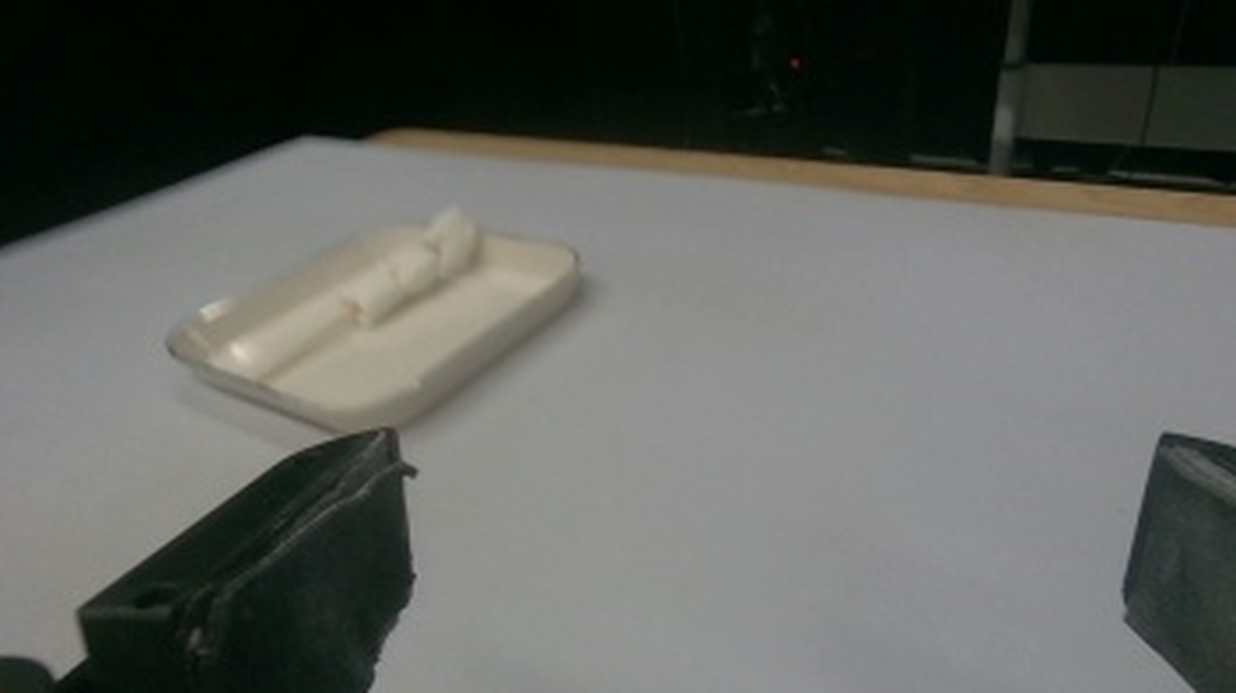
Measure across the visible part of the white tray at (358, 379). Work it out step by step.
Real size ≈ 16.0 cm
Edge pixels: (235, 395), (564, 249)
Apparent size = √((564 − 235)² + (395 − 249)²) = 360 px
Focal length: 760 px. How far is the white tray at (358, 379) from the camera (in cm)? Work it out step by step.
Depth = focal length × real size / apparent size = 760 × 16.0 / 360 = 33.8 cm
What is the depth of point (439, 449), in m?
0.28
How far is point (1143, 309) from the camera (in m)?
0.31
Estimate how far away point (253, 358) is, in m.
0.35
